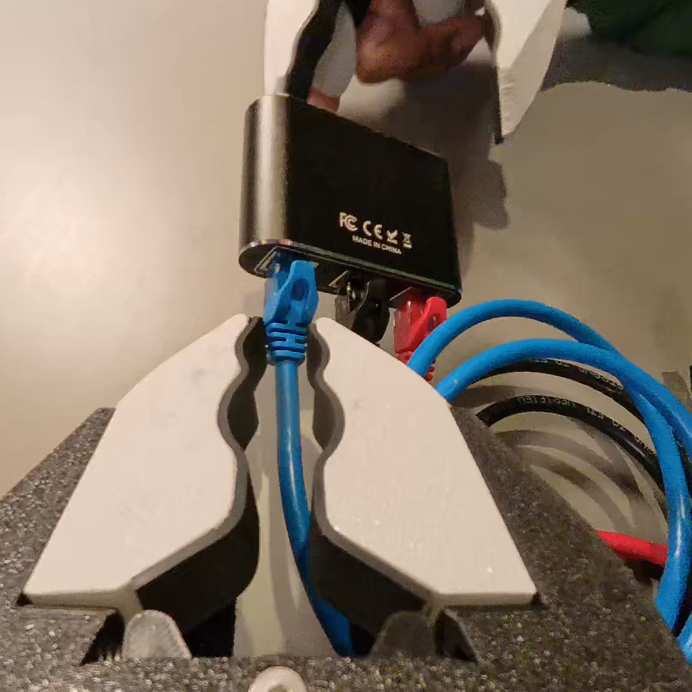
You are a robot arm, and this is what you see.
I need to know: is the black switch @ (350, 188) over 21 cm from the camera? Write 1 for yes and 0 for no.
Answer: 0
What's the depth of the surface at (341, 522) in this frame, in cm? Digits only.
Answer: 7.2
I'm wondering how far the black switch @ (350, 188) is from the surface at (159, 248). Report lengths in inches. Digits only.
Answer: 4.3
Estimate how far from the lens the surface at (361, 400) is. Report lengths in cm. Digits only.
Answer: 9.7
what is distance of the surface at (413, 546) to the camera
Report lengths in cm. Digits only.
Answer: 7.0
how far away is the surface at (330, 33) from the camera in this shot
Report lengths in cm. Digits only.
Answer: 19.7
